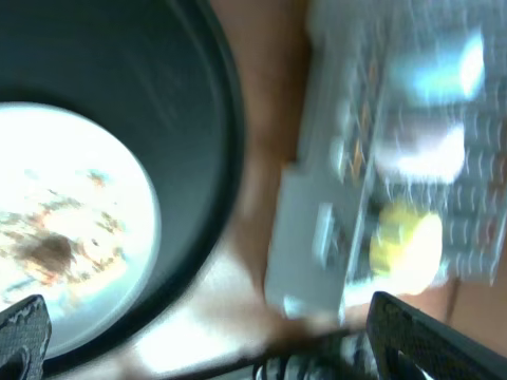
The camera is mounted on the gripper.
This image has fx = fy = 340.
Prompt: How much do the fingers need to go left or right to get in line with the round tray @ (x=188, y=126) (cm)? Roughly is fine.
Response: left by 2 centimetres

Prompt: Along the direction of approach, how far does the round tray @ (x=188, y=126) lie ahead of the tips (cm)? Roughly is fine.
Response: 25 centimetres

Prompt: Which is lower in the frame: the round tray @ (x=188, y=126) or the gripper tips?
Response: the gripper tips

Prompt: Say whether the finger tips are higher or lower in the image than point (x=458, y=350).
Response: higher

